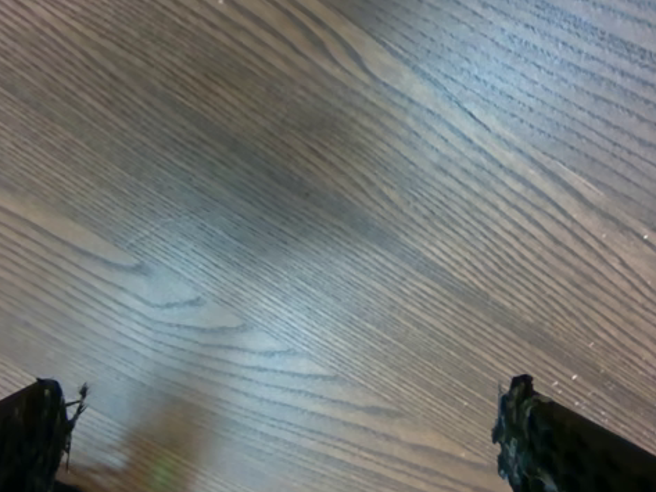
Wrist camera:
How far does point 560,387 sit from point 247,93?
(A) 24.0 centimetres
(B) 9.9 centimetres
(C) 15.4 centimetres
(A)
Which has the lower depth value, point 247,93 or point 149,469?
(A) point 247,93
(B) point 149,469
(A)
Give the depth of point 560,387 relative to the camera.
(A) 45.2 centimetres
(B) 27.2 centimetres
(B)
